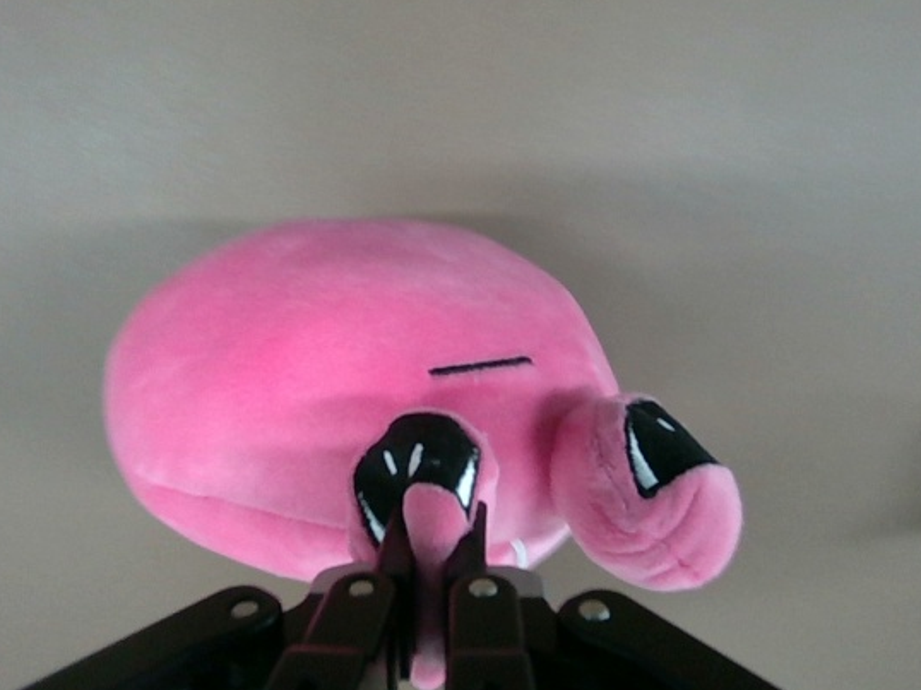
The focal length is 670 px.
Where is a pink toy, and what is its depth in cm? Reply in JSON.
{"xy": [327, 377], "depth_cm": 18.9}
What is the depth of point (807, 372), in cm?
45.5
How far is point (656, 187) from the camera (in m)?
0.406
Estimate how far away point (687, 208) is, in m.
0.413
